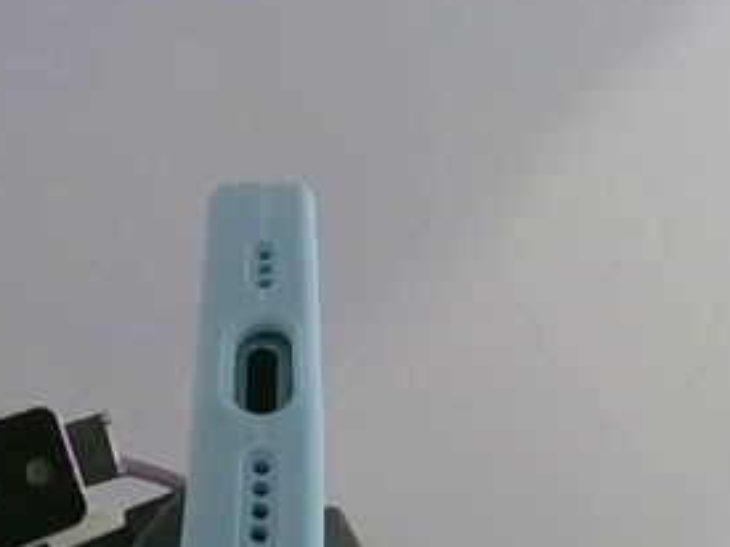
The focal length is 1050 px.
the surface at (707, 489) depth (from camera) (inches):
34.5
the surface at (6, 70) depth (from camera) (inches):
27.9
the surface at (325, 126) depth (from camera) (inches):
30.5
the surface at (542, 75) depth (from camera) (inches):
32.2
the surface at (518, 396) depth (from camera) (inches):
32.7
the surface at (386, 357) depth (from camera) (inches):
31.6
